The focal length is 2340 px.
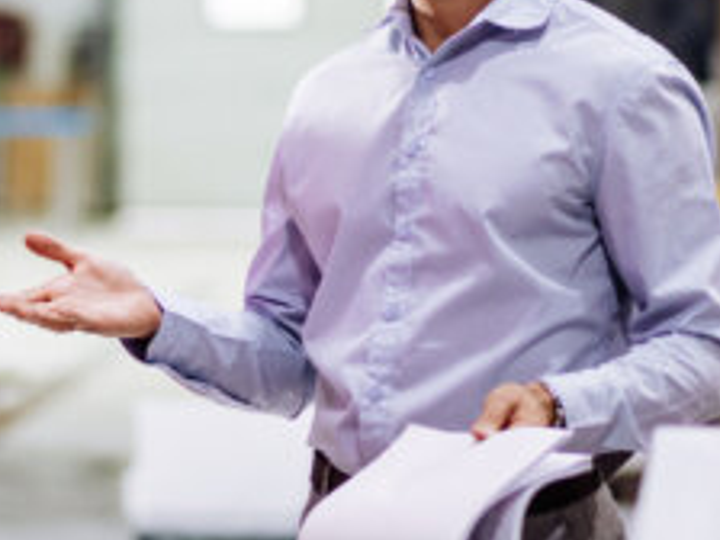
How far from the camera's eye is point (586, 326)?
2448 millimetres

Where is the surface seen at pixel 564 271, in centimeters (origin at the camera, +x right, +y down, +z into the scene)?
(21, 0, 244)

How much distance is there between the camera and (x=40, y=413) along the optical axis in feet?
35.1

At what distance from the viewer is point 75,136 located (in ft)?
66.7

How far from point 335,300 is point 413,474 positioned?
37 cm

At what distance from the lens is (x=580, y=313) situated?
95.7 inches

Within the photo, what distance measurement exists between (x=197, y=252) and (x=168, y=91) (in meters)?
2.73

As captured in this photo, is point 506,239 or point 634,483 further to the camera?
point 634,483

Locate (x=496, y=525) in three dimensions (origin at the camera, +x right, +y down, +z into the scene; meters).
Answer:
(0.12, 0.24, 2.18)

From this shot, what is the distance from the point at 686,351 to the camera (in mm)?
2370

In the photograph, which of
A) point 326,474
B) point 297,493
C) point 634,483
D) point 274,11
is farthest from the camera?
point 274,11

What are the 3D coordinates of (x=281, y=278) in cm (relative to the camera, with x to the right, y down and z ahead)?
(-9, 1, 265)

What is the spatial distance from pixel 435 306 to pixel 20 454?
7181mm

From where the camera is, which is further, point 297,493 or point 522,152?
point 297,493

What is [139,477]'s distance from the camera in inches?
217

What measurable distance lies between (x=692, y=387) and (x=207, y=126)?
18.4 metres

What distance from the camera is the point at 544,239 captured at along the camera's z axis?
2.43m

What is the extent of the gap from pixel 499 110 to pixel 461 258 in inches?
6.3

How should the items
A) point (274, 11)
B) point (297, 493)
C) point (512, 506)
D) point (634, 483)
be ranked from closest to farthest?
point (512, 506)
point (297, 493)
point (634, 483)
point (274, 11)

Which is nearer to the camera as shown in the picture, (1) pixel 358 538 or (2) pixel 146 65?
(1) pixel 358 538

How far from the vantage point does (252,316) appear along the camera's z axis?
2.61 meters

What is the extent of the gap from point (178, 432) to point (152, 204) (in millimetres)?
15232

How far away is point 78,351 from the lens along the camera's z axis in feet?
42.1
